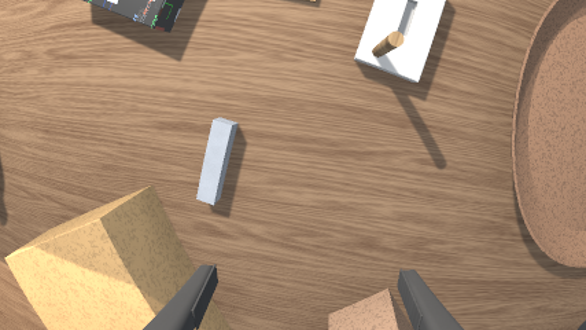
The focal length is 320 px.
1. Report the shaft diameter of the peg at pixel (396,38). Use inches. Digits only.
0.3
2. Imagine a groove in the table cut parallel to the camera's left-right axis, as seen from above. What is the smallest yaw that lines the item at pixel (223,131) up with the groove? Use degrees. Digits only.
74
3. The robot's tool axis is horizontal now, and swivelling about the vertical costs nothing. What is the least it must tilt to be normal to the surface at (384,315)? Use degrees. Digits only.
0
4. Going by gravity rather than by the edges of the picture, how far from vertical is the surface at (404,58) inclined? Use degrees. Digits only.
90
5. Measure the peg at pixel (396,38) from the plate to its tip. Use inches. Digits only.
2.4
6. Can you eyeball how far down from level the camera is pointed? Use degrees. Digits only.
74
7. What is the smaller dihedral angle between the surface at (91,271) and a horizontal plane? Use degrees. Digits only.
0
